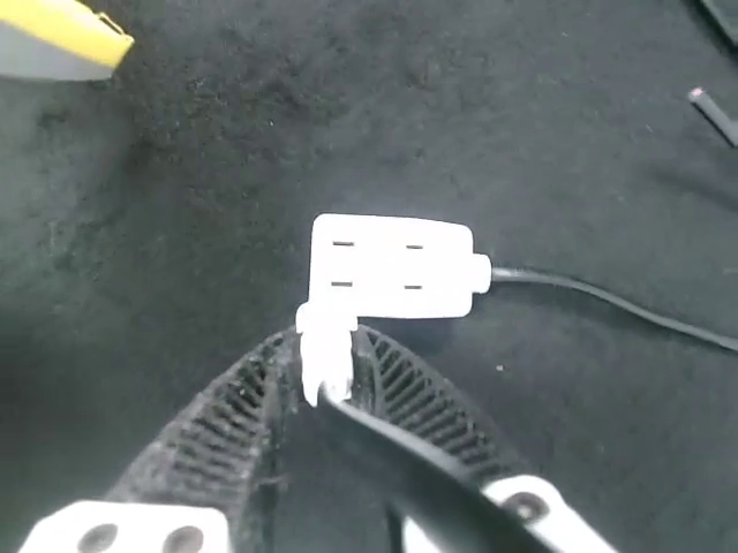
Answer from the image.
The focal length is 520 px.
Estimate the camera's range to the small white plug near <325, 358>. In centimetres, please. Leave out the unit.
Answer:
12.5
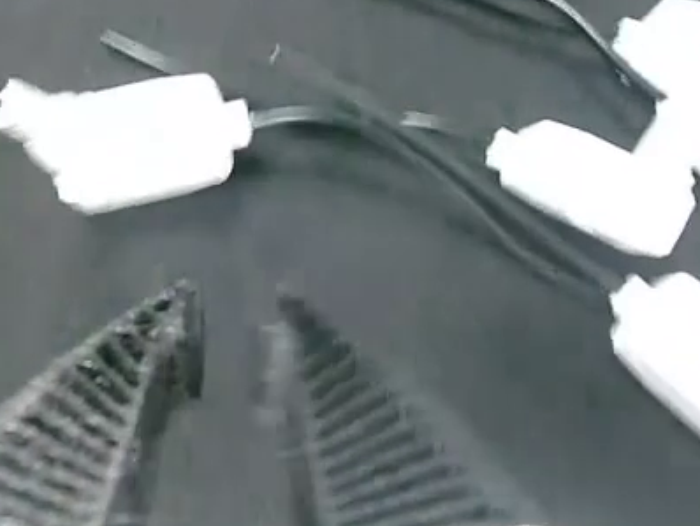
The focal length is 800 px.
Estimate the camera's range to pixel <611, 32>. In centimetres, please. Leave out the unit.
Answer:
27.1
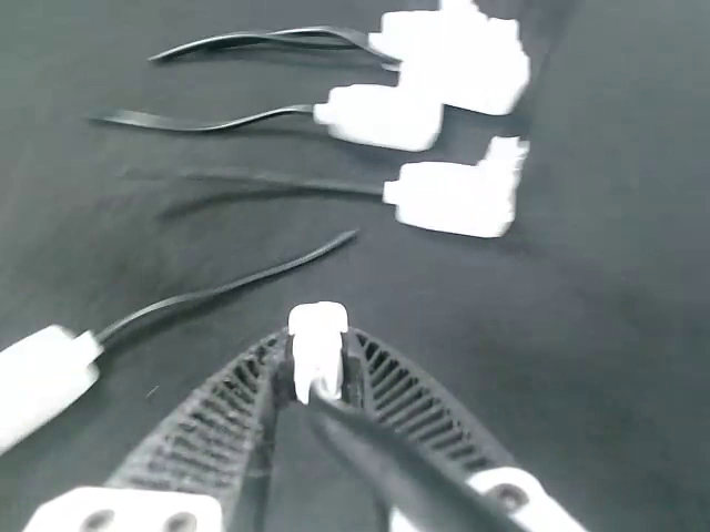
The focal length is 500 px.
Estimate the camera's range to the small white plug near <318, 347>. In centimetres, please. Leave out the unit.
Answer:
12.3
